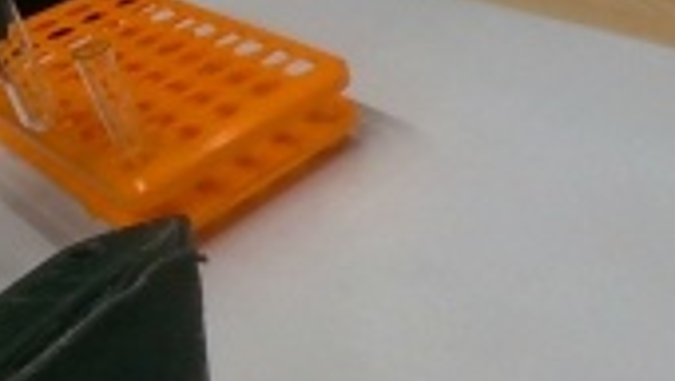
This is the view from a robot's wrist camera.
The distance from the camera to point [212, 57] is 18.5 in.
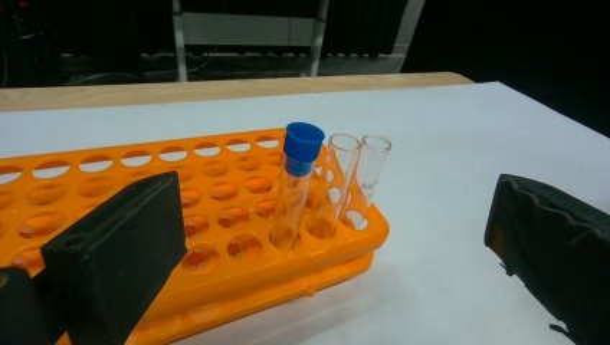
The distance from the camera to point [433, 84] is 23.3 in.
